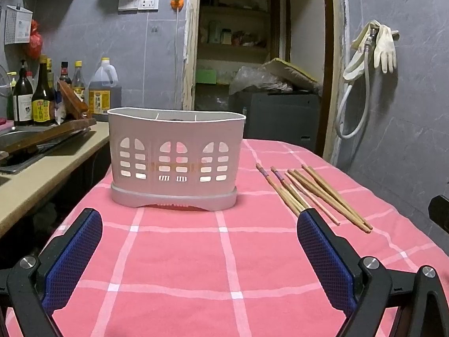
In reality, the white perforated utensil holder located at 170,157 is 17.7 cm wide.
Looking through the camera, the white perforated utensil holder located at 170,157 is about 31.0 cm away.
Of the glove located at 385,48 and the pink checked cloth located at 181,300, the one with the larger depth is the glove.
